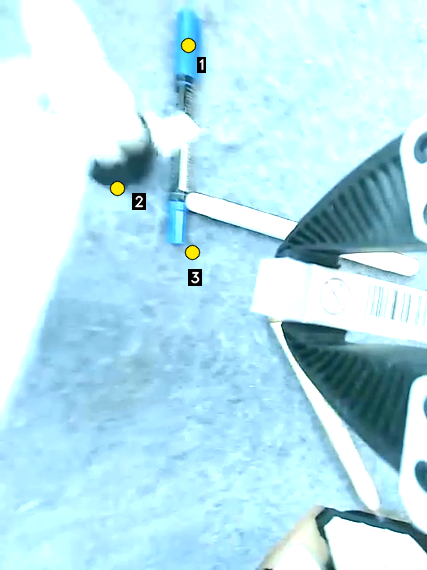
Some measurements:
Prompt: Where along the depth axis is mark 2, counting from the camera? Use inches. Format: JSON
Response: {"answer_in": 9.6}

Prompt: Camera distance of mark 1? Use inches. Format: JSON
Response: {"answer_in": 9.4}

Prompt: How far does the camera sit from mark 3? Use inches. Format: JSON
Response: {"answer_in": 9.7}

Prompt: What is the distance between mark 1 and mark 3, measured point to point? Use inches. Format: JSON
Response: {"answer_in": 4.8}

